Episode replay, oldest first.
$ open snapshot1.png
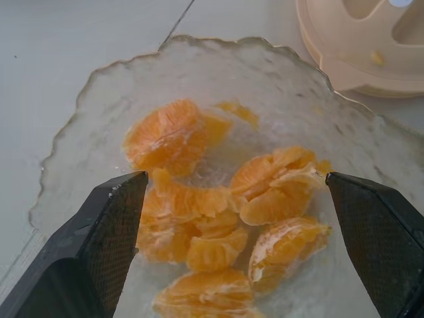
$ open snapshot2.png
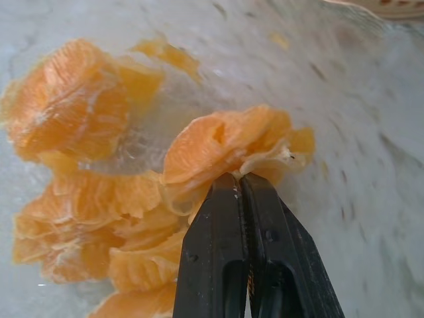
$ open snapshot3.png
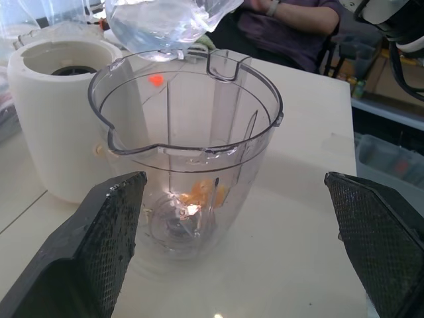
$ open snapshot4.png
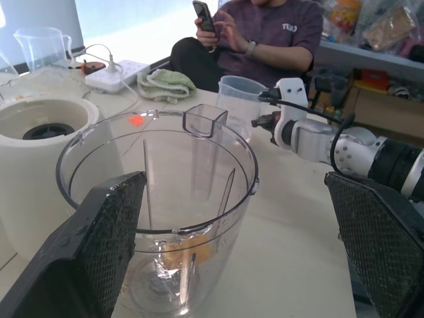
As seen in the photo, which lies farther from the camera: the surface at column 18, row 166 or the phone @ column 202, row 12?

phone @ column 202, row 12

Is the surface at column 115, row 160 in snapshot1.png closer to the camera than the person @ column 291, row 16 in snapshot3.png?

Yes.

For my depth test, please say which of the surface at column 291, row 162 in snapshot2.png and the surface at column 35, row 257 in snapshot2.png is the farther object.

surface at column 35, row 257 in snapshot2.png

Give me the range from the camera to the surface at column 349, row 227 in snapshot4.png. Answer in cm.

9

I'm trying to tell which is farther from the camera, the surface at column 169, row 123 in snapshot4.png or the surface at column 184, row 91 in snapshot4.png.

surface at column 184, row 91 in snapshot4.png

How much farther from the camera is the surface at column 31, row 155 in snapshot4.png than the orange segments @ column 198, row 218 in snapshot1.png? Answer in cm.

7

